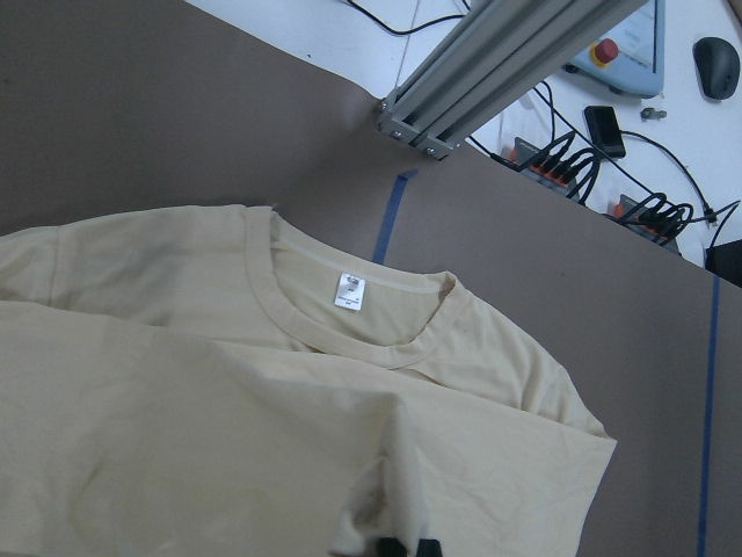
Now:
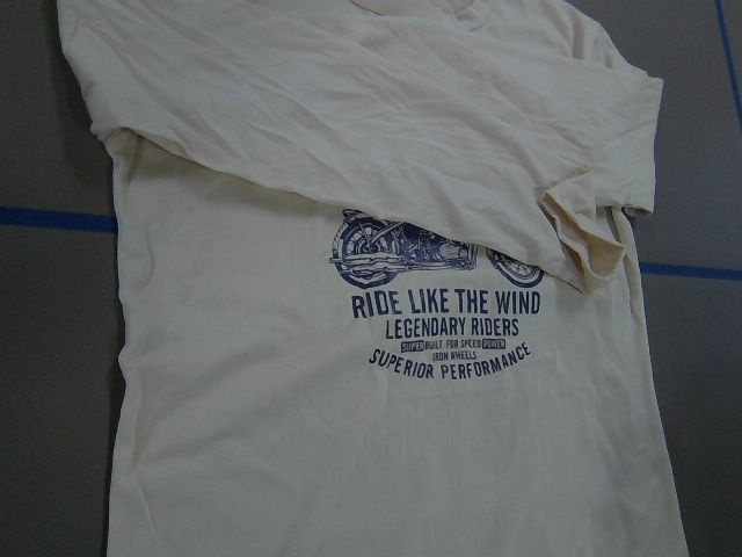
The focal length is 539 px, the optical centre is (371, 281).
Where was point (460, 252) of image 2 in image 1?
out of view
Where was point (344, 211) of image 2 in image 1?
out of view
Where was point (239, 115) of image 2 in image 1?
[88, 465]
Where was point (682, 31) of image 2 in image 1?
[658, 375]
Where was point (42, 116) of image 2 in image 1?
out of view
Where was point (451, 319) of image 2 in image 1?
out of view
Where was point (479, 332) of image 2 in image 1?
out of view
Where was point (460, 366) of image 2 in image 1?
out of view
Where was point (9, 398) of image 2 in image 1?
out of view
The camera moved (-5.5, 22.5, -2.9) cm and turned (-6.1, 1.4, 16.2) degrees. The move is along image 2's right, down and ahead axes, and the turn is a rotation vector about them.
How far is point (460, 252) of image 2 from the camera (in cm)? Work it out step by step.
In image 1: out of view, so can't triangulate
Depth by eye ≈ 39.6 cm
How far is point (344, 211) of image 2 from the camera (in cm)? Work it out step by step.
In image 1: out of view, so can't triangulate
Depth by eye ≈ 36.6 cm
